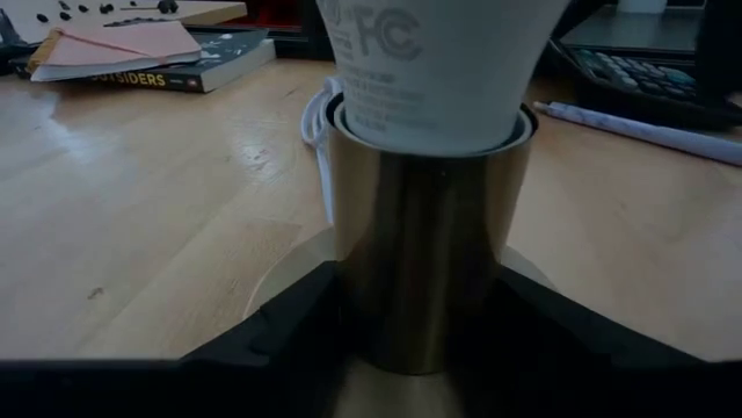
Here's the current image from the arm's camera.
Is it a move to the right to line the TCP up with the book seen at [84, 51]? No
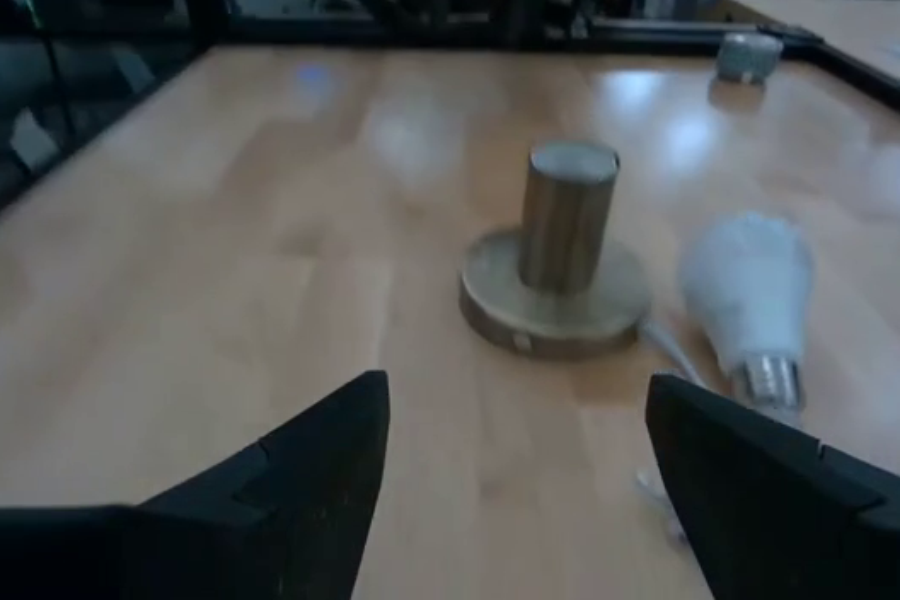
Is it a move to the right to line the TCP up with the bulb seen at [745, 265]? Yes
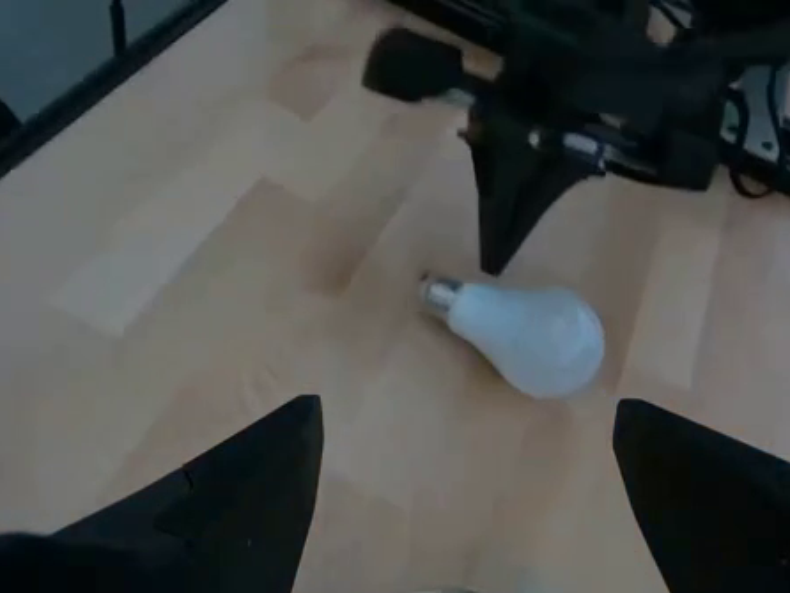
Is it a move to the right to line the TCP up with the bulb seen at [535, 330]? Yes
